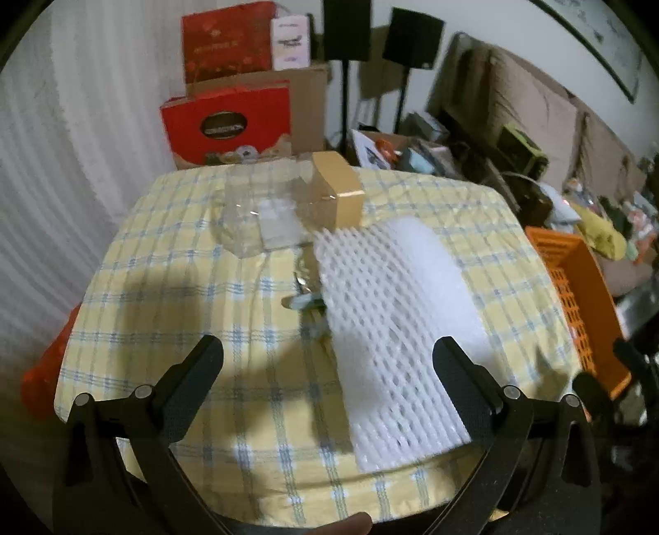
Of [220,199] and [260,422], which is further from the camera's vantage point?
[220,199]

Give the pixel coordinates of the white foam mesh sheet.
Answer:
[396, 329]

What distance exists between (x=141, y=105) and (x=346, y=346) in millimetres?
517

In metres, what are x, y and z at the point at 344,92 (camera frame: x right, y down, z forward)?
(0.056, -0.571, 0.705)

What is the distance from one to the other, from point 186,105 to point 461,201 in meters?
0.583

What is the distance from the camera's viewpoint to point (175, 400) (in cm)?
5.9

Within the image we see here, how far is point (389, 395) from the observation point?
0.136 m

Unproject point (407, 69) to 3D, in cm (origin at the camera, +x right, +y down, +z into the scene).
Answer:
(28.7, -69.6, 67.4)

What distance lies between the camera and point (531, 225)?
42.3 cm

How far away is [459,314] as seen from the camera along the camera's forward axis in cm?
17.6

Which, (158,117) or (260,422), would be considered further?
(158,117)

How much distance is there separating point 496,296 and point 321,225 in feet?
0.666

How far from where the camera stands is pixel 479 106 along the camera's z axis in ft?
2.226

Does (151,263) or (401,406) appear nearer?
(401,406)

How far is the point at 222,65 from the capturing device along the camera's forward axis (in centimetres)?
43.9

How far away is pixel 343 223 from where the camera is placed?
0.245m

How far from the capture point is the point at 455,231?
0.281m

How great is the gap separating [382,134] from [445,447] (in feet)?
2.541
